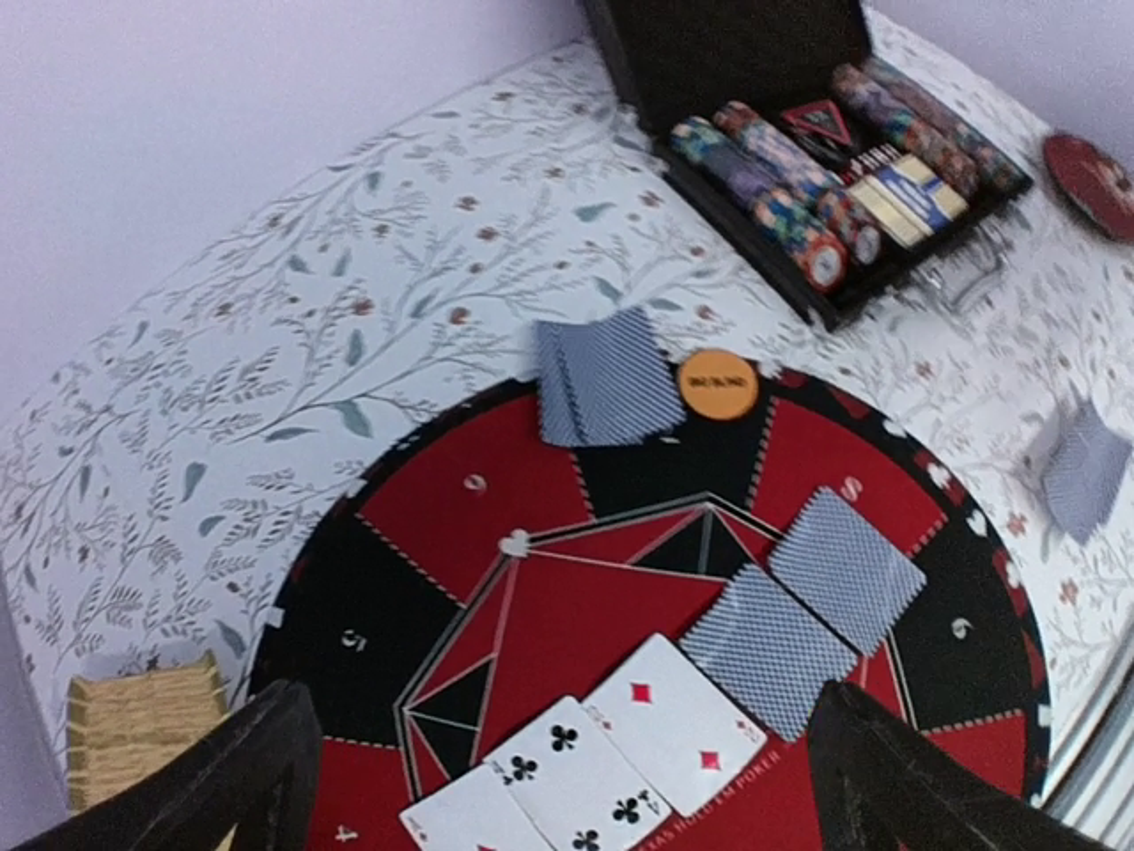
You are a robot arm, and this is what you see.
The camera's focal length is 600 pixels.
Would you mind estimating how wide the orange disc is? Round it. The real width of the orange disc is roughly 0.05m.
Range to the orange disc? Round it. The camera sees the orange disc at a depth of 0.36m.
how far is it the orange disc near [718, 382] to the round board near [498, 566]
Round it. Taking depth into account, the orange disc near [718, 382] and the round board near [498, 566] are 0.17m apart.
